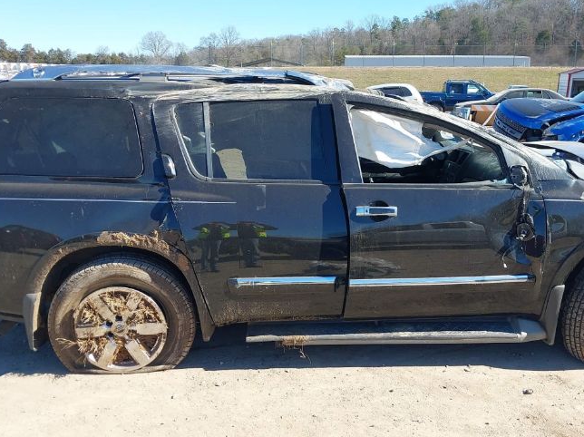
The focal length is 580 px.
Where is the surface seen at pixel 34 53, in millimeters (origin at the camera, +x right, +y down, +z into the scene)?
(-32310, -20725, 74152)

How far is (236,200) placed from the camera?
3512 millimetres

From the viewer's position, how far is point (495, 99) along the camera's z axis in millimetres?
21057

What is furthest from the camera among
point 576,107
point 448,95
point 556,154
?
point 448,95

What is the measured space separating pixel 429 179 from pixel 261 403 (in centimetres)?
225

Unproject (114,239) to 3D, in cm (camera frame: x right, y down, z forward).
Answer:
(-107, 13, 353)

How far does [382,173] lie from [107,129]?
2.12 metres

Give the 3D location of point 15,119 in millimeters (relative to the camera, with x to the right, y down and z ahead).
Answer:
(-1684, -607, 3605)

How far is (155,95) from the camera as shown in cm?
364

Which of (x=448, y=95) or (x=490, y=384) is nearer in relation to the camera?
(x=490, y=384)

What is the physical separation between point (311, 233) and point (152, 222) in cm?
96

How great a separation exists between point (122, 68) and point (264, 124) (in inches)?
64.1

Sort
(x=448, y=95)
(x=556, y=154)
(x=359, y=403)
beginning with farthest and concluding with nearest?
(x=448, y=95)
(x=556, y=154)
(x=359, y=403)

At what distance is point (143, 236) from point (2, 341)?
1649mm

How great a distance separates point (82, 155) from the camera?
362cm

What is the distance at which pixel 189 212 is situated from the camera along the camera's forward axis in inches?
138

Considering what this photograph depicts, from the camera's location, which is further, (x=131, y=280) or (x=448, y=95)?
(x=448, y=95)

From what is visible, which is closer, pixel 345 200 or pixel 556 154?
pixel 345 200

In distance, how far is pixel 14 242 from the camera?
139 inches

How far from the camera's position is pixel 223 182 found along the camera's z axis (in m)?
3.55

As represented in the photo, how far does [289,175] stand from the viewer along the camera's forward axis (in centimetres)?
360

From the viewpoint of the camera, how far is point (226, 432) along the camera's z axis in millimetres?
3168

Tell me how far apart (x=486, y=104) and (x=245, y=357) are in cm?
1579
